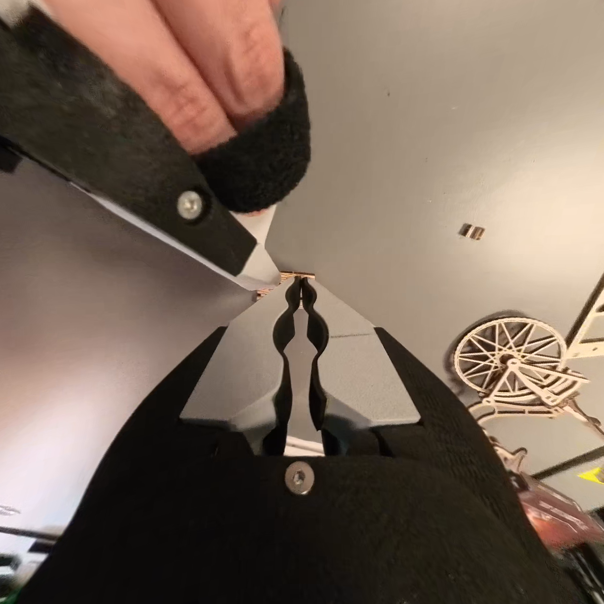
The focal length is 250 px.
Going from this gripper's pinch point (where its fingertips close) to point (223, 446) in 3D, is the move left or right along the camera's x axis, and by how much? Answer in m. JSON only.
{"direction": "left", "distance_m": 0.018}

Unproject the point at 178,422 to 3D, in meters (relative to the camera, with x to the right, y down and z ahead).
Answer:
(-0.031, 0.031, 0.064)

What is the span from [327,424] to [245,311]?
0.053 metres

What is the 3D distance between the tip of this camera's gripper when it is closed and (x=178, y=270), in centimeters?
7.5

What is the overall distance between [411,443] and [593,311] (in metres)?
0.203

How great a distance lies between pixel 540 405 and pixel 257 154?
25.4 centimetres

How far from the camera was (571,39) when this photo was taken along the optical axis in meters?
0.101

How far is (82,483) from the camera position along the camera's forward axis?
12.06 inches

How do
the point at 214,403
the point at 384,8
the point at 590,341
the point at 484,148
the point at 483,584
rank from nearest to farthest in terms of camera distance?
1. the point at 483,584
2. the point at 214,403
3. the point at 384,8
4. the point at 484,148
5. the point at 590,341

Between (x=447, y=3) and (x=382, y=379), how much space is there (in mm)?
140

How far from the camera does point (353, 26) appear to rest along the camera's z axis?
0.323 ft

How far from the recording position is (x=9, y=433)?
0.248 metres

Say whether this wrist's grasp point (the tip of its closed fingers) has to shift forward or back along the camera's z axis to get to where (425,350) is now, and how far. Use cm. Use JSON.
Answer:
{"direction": "forward", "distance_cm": 3.9}

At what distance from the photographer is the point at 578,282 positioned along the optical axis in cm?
16.1

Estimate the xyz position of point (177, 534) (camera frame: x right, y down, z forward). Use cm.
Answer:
(-2.1, 3.9, 4.3)

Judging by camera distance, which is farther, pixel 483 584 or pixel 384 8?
pixel 384 8

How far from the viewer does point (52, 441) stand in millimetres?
256

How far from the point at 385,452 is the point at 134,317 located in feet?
0.585

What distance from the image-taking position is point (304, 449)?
0.259 metres

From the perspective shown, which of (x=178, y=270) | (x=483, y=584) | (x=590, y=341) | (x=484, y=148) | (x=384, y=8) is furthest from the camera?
(x=590, y=341)

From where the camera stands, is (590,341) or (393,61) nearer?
(393,61)

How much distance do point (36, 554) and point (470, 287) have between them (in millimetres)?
709

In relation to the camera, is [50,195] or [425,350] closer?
[50,195]

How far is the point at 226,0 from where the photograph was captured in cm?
4.4

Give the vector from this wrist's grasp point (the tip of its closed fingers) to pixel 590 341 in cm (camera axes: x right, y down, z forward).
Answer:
(21.2, 4.3, 3.2)

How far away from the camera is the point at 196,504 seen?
47 mm

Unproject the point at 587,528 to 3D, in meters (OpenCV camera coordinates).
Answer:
(0.380, 0.300, 0.337)
